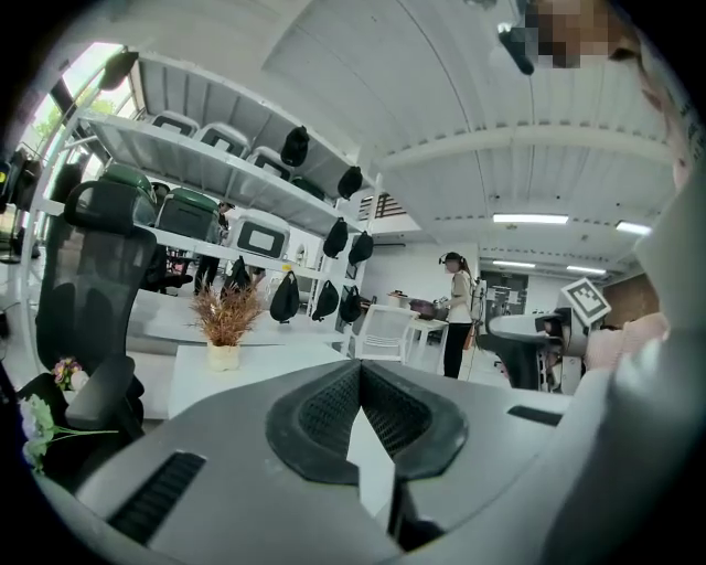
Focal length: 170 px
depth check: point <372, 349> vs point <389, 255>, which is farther point <389, 255>
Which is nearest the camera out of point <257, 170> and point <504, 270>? point <257, 170>
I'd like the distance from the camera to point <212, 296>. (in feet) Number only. 1.2
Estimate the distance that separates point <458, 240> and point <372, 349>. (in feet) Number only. 14.0
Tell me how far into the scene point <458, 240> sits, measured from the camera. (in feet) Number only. 13.7
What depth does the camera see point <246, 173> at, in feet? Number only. 2.1
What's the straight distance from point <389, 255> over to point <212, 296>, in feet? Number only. 16.5
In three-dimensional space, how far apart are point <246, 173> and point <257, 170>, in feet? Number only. 0.2
